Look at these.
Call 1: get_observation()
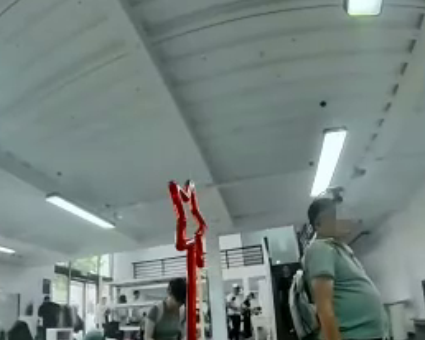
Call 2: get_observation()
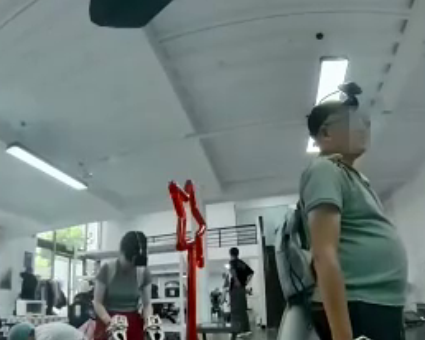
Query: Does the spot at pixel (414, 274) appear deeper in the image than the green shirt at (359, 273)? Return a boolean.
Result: true
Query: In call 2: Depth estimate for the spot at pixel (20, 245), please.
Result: 17.1 feet
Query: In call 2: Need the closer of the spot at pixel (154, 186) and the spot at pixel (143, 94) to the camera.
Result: the spot at pixel (143, 94)
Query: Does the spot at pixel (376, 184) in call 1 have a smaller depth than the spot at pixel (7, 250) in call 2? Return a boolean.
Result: true
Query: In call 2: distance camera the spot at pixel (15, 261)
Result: 16.1 feet
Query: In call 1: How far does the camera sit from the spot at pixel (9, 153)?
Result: 8.0 feet
